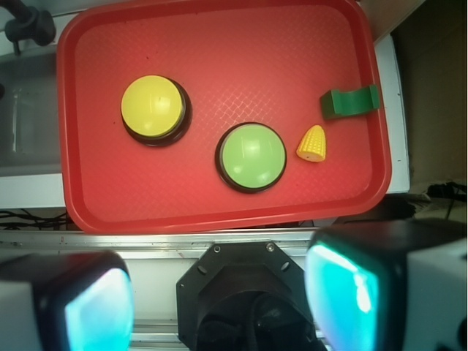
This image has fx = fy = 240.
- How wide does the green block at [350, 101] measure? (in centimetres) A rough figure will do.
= 3
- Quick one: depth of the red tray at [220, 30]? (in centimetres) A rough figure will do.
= 31
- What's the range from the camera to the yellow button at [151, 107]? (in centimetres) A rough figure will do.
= 27
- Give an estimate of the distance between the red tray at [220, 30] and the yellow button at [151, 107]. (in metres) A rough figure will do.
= 0.14
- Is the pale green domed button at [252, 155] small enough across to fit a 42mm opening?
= no
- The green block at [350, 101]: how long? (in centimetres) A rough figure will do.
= 7
